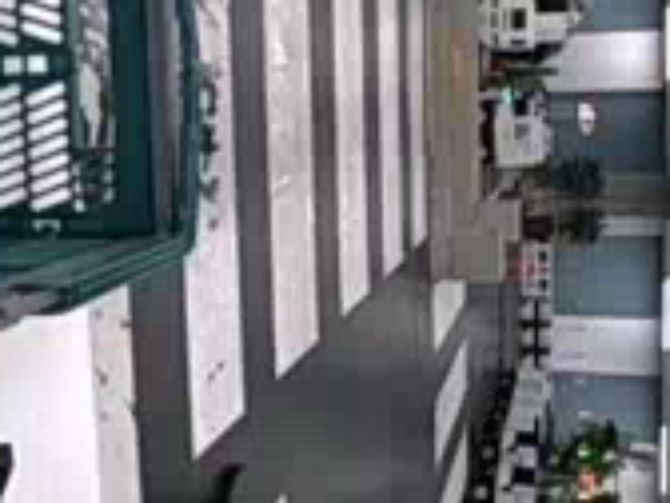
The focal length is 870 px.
Give me the depth of the surface at (x=277, y=493).
[1] 11.0 feet [2] 44.8 feet [3] 22.2 feet [4] 90.2 feet
[1]

Can you estimate how far the surface at (x=281, y=497) is from the surface at (x=420, y=221)?
[1] 17.6 feet [2] 10.3 feet
[2]

Estimate the camera's range to the surface at (x=281, y=497).
[1] 11.2 feet [2] 15.7 feet
[1]

farther from camera: the surface at (x=384, y=457) or the surface at (x=121, y=425)?
[1] the surface at (x=121, y=425) [2] the surface at (x=384, y=457)
[2]

Who is nearer to the camera, the surface at (x=648, y=365) or the surface at (x=424, y=317)?
[1] the surface at (x=424, y=317) [2] the surface at (x=648, y=365)
[1]

For this image, determine the depth of the surface at (x=420, y=221).
[1] 20.4 feet [2] 40.8 feet [3] 10.2 feet
[1]

